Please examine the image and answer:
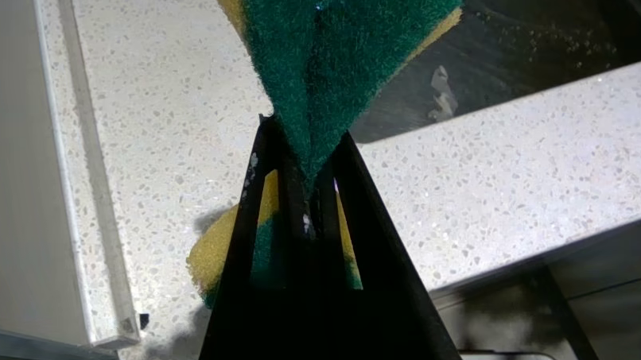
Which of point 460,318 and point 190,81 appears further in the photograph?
point 460,318

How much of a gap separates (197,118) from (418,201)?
0.15 meters

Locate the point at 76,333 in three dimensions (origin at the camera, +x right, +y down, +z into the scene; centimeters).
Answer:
(-11.7, 7.4, 24.1)

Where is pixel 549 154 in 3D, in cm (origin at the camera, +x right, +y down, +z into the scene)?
(14.3, -1.7, 34.6)

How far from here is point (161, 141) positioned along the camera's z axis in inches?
12.75

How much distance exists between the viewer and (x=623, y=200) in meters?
0.34

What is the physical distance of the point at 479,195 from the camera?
0.33 metres

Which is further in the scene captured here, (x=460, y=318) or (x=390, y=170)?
(x=460, y=318)

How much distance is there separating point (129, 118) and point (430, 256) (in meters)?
0.21

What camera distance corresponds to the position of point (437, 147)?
342mm

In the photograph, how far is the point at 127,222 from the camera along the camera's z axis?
0.982ft

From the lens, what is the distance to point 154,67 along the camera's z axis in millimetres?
345

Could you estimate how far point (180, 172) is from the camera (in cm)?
31.8

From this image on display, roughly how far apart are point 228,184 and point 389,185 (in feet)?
0.33

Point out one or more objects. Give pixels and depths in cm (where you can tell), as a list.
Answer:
- green-and-yellow sponge (332,26)
- speckled white countertop (161,58): 34.8 cm

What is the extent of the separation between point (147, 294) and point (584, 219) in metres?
0.26

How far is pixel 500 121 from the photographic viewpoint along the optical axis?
1.157 feet
